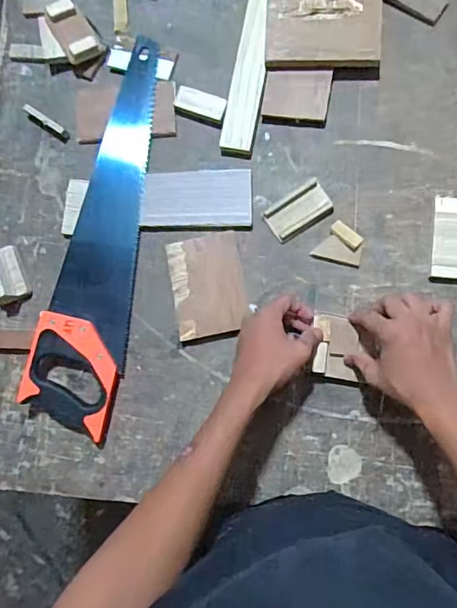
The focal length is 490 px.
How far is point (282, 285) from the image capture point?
2.111 ft

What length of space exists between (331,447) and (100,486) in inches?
12.03

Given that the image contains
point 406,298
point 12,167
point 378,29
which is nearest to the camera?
point 406,298

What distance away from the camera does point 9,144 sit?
0.696m

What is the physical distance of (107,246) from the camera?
65.4 cm

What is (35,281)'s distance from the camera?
2.229 feet

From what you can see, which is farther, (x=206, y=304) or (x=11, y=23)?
(x=11, y=23)

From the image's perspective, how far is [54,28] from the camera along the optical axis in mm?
666

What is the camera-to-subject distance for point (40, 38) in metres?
0.693

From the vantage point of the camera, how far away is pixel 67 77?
27.27 inches

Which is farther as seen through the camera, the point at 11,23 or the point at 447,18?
the point at 11,23

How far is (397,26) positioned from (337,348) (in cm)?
43.3

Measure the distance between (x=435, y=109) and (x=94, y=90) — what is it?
46.2cm

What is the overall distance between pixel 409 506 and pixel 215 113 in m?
0.565

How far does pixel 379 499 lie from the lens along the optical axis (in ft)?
2.023

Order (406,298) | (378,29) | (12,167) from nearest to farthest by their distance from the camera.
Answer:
(406,298), (378,29), (12,167)

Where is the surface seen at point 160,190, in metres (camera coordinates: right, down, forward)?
(-0.092, -0.153, 0.664)

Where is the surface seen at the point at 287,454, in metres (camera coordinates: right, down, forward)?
(0.075, 0.191, 0.631)

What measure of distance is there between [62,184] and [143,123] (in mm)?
142

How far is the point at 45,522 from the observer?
5.168 ft

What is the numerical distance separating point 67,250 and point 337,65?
43.6 centimetres

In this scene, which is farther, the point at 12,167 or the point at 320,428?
the point at 12,167

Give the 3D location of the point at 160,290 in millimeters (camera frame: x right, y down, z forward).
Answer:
(-90, -18, 660)
